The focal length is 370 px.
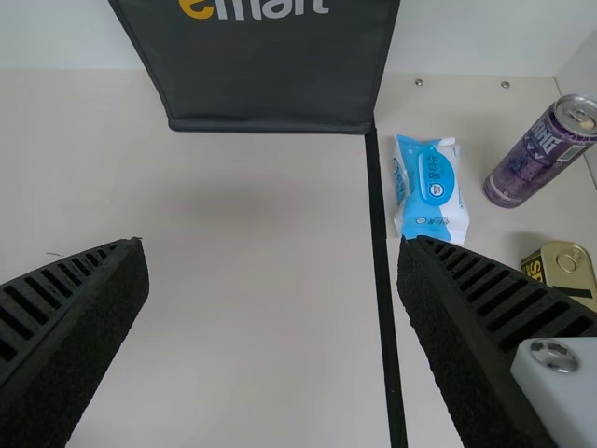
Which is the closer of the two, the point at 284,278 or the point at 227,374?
the point at 227,374

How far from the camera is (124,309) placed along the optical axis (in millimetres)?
98

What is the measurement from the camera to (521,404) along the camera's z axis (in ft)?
0.191

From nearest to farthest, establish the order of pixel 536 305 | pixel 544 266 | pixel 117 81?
pixel 536 305 < pixel 544 266 < pixel 117 81

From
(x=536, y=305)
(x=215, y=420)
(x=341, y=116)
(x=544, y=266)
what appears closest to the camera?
(x=536, y=305)

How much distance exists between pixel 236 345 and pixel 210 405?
6.6cm

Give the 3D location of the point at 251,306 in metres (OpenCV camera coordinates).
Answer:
(-0.056, 0.098, 0.432)

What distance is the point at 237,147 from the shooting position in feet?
1.733

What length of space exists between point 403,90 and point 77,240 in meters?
0.522

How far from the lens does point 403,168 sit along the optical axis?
1.544 feet

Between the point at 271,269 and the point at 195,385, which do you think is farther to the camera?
the point at 271,269

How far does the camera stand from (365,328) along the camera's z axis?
1.393ft

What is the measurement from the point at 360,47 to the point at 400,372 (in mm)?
370

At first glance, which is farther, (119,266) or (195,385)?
(195,385)

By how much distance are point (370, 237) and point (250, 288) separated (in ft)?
0.543

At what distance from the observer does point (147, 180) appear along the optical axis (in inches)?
19.79

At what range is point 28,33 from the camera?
533mm

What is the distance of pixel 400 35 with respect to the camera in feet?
1.789

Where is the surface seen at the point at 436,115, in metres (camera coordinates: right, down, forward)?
(0.212, -0.167, 0.564)

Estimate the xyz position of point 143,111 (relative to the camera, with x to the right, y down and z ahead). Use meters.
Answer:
(-0.237, -0.170, 0.553)

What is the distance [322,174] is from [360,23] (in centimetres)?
19.3

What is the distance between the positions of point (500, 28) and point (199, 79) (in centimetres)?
44.3

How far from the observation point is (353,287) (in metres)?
0.445
